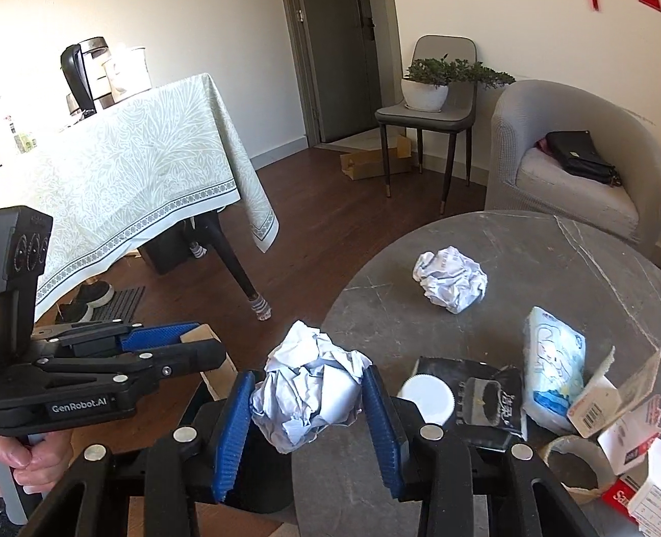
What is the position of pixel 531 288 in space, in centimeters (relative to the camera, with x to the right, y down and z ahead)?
(18.3, 1.5, 24.1)

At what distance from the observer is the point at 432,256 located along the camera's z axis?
0.234 m

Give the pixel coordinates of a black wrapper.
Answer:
[482,398]

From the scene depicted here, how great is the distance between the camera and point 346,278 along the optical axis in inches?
42.51

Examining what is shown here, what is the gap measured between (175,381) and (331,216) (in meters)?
0.964

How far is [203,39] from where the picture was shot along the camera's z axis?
1.434m

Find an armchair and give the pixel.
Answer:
[571, 190]

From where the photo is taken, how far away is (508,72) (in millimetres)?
1118

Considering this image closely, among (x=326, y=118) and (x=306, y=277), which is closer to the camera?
(x=306, y=277)

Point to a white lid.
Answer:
[425, 399]

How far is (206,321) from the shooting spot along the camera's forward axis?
980 mm

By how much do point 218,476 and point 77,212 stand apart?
0.575 m

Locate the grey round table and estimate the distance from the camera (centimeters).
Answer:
(563,254), 27.4 centimeters

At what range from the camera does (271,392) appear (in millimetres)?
107

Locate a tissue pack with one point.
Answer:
[555, 372]

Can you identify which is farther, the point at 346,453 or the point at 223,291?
the point at 223,291

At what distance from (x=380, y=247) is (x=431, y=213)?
0.362 m

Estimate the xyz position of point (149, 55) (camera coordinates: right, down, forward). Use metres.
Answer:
(-0.993, -1.257, 1.264)

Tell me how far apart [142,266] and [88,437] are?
872mm

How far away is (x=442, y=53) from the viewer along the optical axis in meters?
1.227

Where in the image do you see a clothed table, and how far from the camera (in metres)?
[129, 163], 0.469 metres

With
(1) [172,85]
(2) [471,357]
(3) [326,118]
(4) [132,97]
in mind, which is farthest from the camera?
(3) [326,118]

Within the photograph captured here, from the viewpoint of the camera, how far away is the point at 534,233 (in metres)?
0.306
